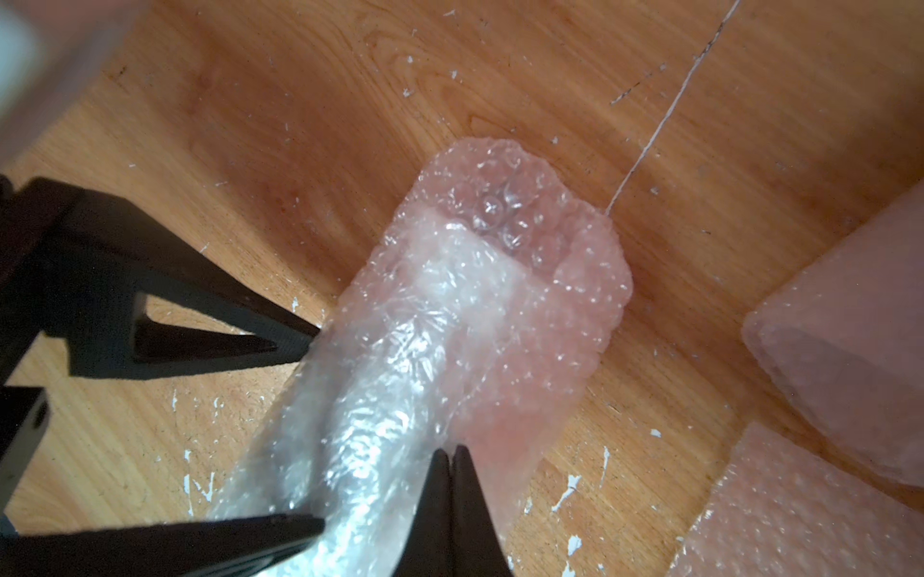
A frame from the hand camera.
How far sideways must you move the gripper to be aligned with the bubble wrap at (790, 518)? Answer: right by 6.0 inches
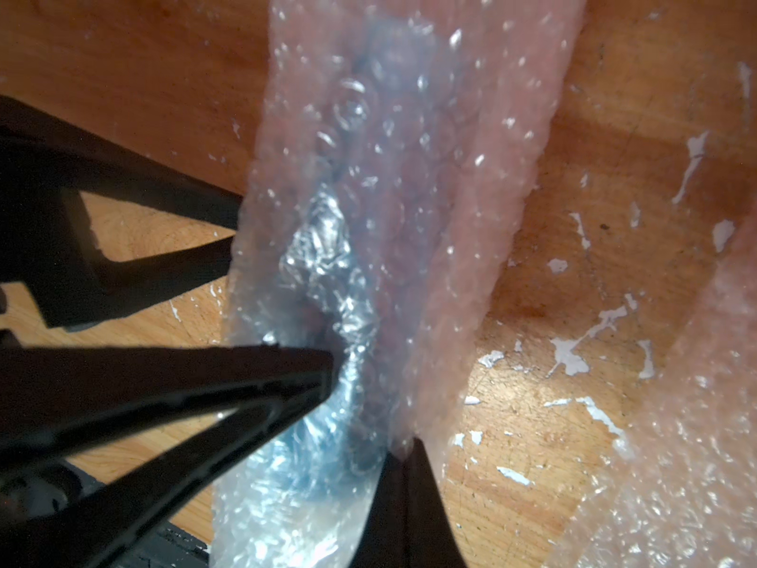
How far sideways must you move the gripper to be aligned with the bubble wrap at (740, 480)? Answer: right by 4.9 inches
